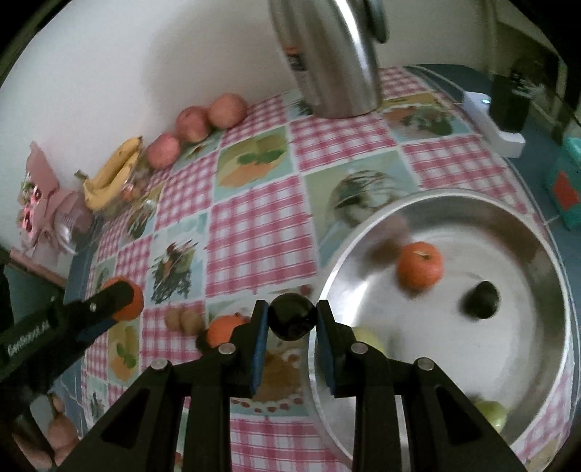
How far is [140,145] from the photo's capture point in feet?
1.234

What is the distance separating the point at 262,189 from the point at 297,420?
24.2 centimetres

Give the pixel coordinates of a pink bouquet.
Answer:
[39, 203]

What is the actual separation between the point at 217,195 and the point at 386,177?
210mm

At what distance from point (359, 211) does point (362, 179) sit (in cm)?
3.9

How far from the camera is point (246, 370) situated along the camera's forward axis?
6.9cm

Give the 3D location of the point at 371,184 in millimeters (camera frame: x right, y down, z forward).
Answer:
(82, -65, 206)

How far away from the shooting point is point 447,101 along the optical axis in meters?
0.214

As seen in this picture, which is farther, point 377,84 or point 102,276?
point 102,276

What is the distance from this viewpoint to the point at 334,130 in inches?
10.10

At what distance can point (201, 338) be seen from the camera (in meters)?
0.185

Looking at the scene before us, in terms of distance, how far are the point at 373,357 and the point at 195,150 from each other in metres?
0.433

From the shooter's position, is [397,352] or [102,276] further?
[102,276]

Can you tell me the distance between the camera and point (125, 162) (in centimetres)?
36.3

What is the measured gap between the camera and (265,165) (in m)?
0.270

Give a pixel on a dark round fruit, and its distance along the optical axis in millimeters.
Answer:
(292,316), 110 millimeters

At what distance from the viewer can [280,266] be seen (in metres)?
0.206

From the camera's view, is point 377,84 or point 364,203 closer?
point 364,203

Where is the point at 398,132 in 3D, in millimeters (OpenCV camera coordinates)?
(133, -143, 221)

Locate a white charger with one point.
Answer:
(507, 143)
